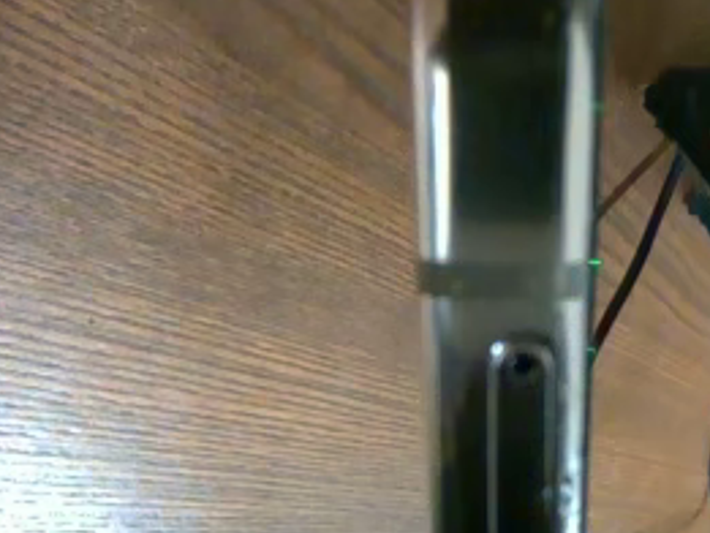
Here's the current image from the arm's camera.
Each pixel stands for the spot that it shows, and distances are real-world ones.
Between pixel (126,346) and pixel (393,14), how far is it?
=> approx 9.7 cm
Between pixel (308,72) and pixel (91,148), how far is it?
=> approx 5.1 cm
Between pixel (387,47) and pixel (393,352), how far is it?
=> approx 8.8 cm
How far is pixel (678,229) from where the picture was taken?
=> Looks like 36.1 cm.
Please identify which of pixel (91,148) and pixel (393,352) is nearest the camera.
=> Pixel (91,148) is in front.
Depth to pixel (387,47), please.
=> Around 21.6 cm.
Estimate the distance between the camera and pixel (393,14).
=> 21.4 cm or so.
